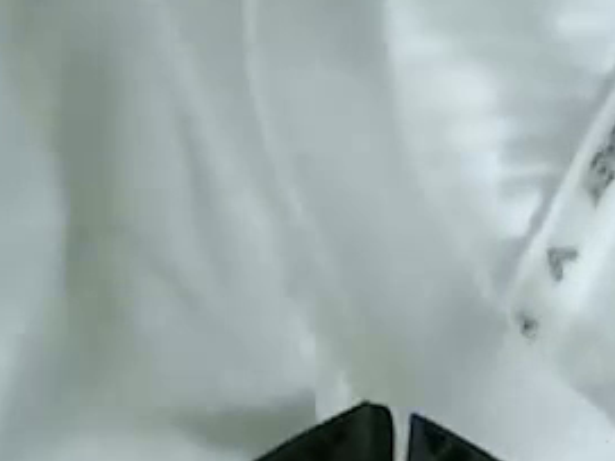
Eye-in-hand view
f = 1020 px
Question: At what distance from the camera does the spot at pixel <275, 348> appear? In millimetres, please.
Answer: ~153 mm

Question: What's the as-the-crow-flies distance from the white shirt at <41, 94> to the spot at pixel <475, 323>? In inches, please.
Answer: ~2.7 in

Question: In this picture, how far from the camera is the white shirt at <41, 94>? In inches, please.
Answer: ~5.8 in

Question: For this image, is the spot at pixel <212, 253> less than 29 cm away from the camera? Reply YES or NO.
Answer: YES

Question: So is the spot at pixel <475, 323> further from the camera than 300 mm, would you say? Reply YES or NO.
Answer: NO

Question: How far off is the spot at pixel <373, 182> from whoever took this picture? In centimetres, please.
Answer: ~15.0 cm

